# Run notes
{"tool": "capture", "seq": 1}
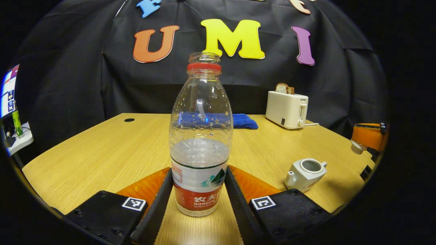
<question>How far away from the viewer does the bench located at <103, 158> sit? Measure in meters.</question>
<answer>around 0.207m</answer>
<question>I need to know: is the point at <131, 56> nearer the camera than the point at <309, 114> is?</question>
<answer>yes</answer>
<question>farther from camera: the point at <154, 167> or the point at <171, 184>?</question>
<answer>the point at <154, 167></answer>
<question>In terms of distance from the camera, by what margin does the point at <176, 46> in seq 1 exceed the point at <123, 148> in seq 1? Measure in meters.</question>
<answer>around 0.267m</answer>
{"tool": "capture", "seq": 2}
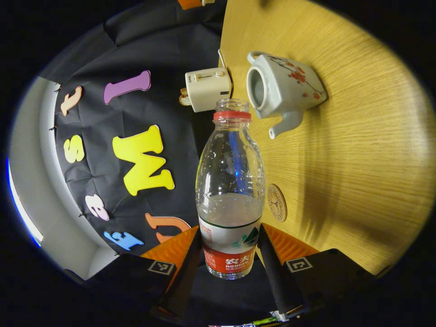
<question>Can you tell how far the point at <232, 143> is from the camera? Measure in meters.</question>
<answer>around 0.092m</answer>
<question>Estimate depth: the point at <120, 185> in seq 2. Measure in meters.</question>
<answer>around 0.647m</answer>
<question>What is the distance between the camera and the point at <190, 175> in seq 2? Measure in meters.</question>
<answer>around 0.634m</answer>
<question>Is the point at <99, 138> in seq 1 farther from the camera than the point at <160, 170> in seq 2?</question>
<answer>no</answer>
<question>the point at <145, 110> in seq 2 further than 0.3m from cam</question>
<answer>yes</answer>
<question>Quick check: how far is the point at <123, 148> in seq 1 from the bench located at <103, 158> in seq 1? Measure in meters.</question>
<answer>around 0.073m</answer>
